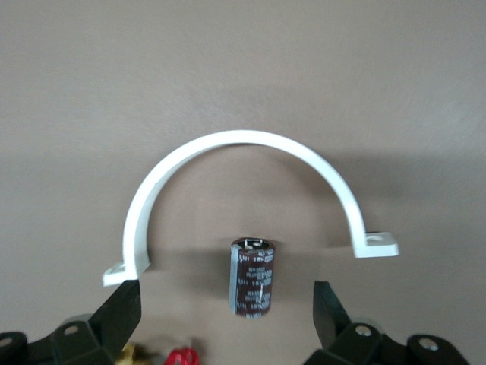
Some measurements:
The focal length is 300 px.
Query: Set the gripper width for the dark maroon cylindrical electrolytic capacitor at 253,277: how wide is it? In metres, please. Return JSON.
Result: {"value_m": 0.029}
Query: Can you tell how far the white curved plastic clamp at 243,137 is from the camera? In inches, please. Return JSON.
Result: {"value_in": 7.2}
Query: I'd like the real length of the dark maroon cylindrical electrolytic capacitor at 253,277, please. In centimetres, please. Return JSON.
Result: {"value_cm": 5.3}
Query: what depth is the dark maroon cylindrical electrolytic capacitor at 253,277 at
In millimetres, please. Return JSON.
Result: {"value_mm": 192}
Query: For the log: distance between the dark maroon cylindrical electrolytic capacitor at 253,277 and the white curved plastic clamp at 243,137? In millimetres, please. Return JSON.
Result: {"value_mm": 90}
